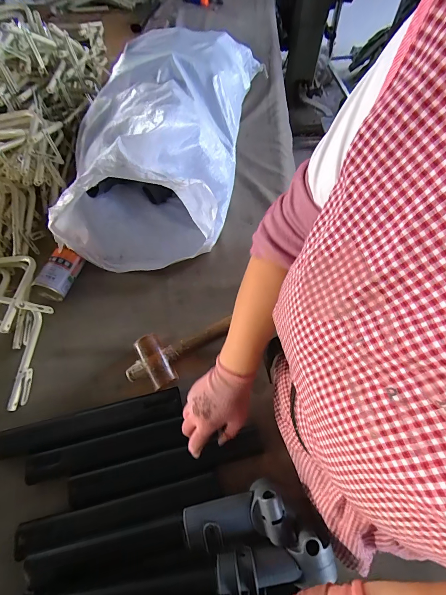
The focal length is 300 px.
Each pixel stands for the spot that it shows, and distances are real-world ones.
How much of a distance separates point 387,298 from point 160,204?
713 mm

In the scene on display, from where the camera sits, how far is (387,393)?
7.10 inches

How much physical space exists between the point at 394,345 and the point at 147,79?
2.379 ft

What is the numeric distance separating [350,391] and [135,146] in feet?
1.658

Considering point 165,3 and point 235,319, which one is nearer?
point 235,319

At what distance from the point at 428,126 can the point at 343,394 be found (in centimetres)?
16.7

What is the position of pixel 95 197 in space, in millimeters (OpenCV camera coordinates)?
(-312, -245, 733)

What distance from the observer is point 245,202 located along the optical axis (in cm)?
77.5

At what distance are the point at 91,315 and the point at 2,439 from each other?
0.862 ft

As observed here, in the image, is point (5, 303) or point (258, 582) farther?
point (5, 303)

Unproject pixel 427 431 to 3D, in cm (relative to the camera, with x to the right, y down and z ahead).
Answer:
(11.0, 7.2, 16.2)

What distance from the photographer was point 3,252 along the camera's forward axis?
69.3 cm

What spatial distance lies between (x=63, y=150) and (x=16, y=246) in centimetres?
36.2

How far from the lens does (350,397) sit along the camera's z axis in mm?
198

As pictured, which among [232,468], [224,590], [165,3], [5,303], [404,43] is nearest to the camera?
[404,43]

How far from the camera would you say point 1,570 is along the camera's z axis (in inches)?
18.15

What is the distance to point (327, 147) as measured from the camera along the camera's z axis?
0.891 ft

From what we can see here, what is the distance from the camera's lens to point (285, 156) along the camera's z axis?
0.884m

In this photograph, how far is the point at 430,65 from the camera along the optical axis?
0.531 ft

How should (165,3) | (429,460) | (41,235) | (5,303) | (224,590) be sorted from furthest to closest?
(165,3), (41,235), (5,303), (224,590), (429,460)

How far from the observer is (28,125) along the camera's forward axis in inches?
27.48

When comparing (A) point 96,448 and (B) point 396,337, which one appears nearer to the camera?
(B) point 396,337

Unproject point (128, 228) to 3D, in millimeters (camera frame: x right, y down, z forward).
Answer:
(-232, -169, 736)
